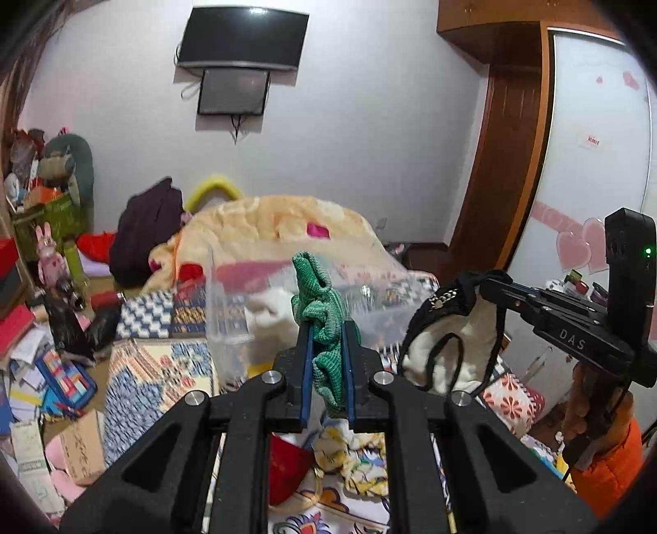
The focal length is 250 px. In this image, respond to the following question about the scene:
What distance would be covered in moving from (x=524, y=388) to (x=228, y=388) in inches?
15.57

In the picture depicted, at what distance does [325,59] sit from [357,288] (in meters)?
1.62

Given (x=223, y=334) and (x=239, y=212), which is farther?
(x=239, y=212)

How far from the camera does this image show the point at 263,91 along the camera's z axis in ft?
3.80

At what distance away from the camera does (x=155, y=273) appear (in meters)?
0.54

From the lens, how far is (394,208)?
2.01 meters

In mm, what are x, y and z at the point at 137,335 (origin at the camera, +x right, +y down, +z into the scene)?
(-245, 90, 245)

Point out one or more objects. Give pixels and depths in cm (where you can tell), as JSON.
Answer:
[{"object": "clear plastic bin", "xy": [288, 304]}, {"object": "yellow-patterned cloth", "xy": [357, 460], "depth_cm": 16.6}, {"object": "green knitted cloth", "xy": [322, 312], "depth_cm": 11.3}, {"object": "folded orange quilt", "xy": [271, 230], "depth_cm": 81.3}]

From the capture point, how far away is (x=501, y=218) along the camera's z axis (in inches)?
68.32

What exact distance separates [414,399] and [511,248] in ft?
4.86

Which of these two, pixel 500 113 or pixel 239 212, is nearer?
pixel 239 212

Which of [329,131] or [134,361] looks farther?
[329,131]

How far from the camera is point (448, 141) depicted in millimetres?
1840

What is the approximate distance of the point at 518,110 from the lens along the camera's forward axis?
53.49 inches

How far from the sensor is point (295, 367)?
83 millimetres

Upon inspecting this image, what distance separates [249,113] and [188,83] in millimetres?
459

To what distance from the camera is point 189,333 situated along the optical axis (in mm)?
274

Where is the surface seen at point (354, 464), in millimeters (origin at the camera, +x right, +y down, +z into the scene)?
(20, 163, 159)
